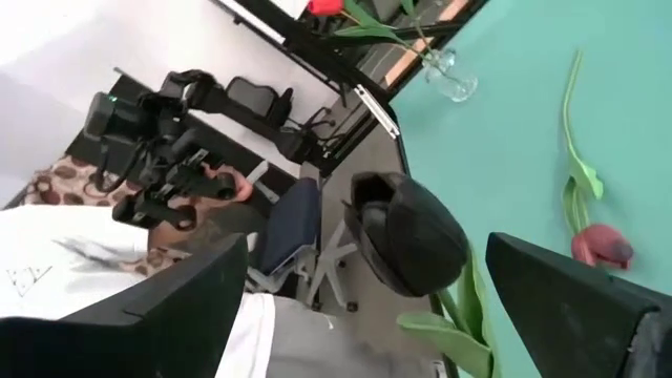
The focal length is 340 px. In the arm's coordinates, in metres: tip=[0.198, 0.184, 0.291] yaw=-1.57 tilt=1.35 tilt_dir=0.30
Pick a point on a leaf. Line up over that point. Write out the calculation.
Leaf: pixel (427, 326)
Where the gripper would land: (472, 294)
Error right in the image: about -0.008 m
Error up in the image: about -0.015 m
Image right, in the arm's axes = (cos(yaw), sin(yaw)) = (cos(-1.57), sin(-1.57)) = (0.001, -1.000)
Image up, in the arm's axes = (-sin(yaw), cos(yaw)) = (1.000, 0.001)
Move = error right * image right + error up * image up = -0.008 * (0.001, -1.000) + (-0.015) * (1.000, 0.001) = (-0.015, 0.008) m
New position = tip + move = (0.198, 0.184) + (-0.015, 0.008) = (0.183, 0.192) m
Distance to move = sqrt((-0.015)^2 + 0.008^2) = 0.017 m
Lined up to begin with (within 0.02 m)? 0.017 < 0.02, so yes
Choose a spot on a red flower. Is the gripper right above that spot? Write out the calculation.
Red flower: pixel (601, 245)
Where the gripper would land: (472, 294)
Error right in the image: about 0.006 m
Error up in the image: about 0.126 m
Image right, in the arm's axes = (cos(yaw), sin(yaw)) = (cos(-1.57), sin(-1.57)) = (0.001, -1.000)
Image up, in the arm's axes = (-sin(yaw), cos(yaw)) = (1.000, 0.001)
Move = error right * image right + error up * image up = 0.006 * (0.001, -1.000) + 0.126 * (1.000, 0.001) = (0.126, -0.006) m
New position = tip + move = (0.198, 0.184) + (0.126, -0.006) = (0.324, 0.178) m
Distance to move = sqrt(0.126^2 + (-0.006)^2) = 0.126 m
Lined up (within 0.02 m)? 0.126 >= 0.02, so no
